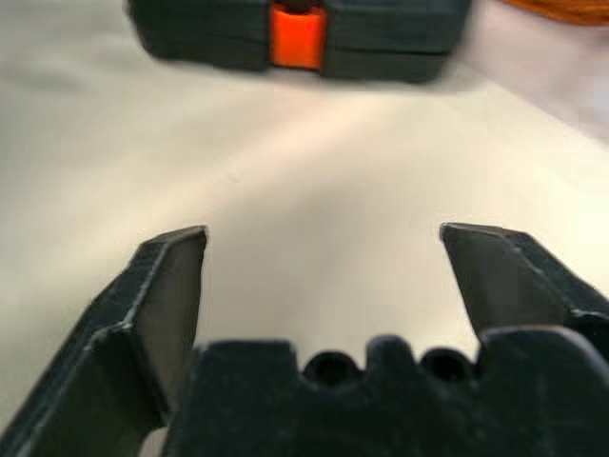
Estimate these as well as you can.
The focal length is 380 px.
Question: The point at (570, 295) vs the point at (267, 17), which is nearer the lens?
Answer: The point at (570, 295)

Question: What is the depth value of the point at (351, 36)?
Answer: 22.3 cm

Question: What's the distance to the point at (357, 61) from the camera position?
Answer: 23.6 cm

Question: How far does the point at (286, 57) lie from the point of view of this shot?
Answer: 24.2 cm

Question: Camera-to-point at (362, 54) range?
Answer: 23.2 cm

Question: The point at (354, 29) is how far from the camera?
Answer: 22.0 cm

